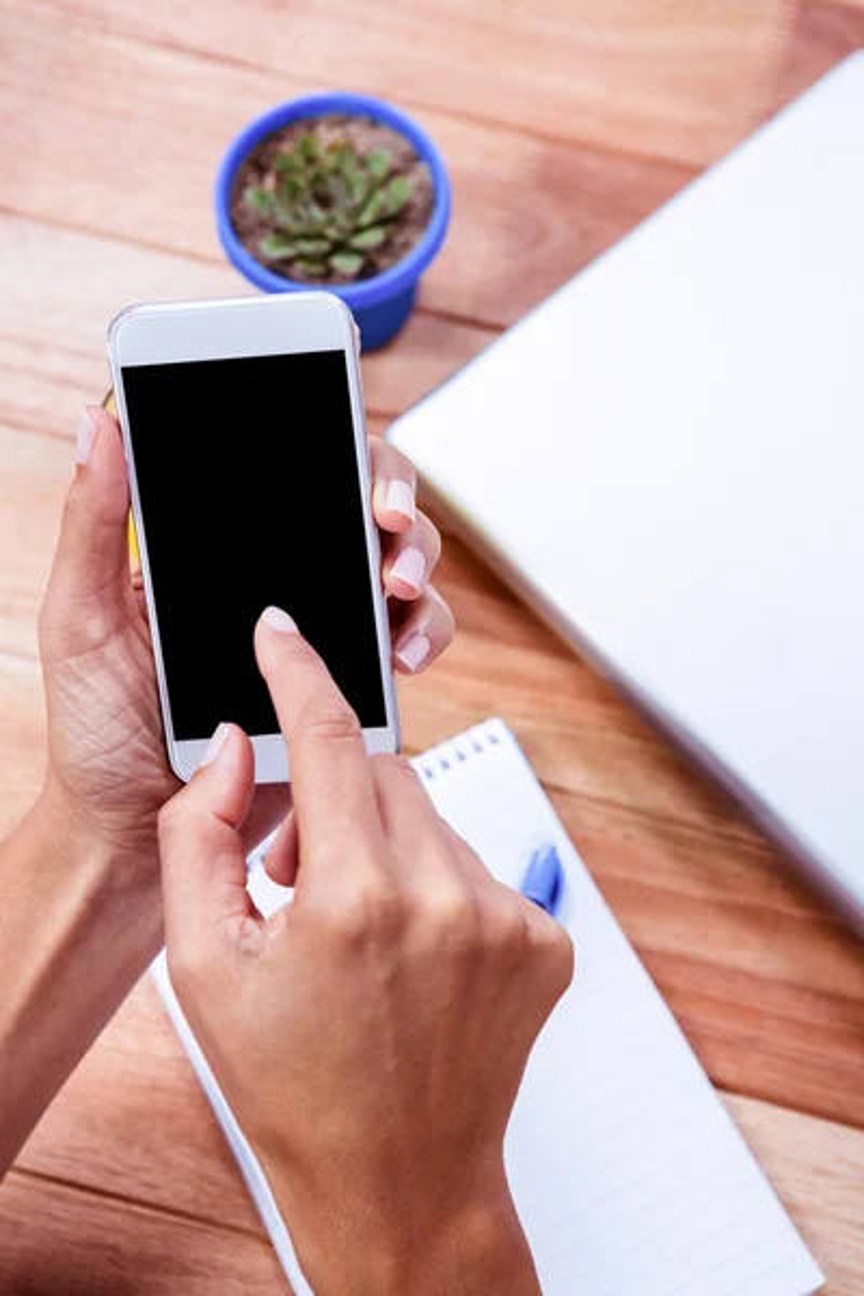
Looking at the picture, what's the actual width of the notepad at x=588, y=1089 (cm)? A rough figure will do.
14 cm

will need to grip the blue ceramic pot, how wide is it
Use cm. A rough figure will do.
8 cm

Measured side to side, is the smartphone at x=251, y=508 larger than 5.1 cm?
yes

